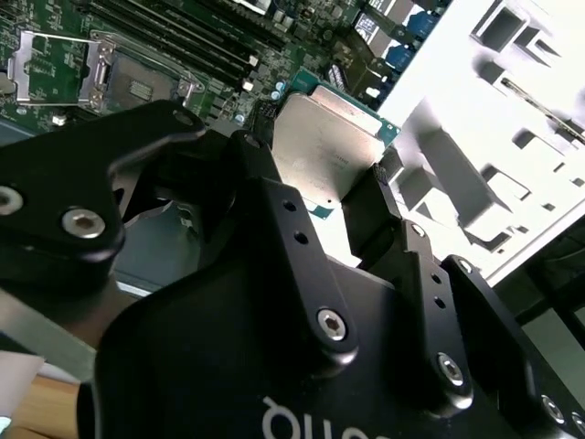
In this image, the depth of the metal lid seen at (324, 146) is roughly 146 mm.
Taking pixel (45, 309) as the reference, pixel (479, 46) is farther away by 264 mm.
The depth at pixel (212, 21) is 301 mm.
From pixel (481, 79) to the metal lid seen at (324, 146) it is 277 mm.
From the viewpoint of this photo, pixel (314, 273) is 75 mm away.
Pixel (441, 347) appears at a camera distance of 79 mm.
The 3D distance between pixel (45, 309) and pixel (70, 198) comes to 20 mm.
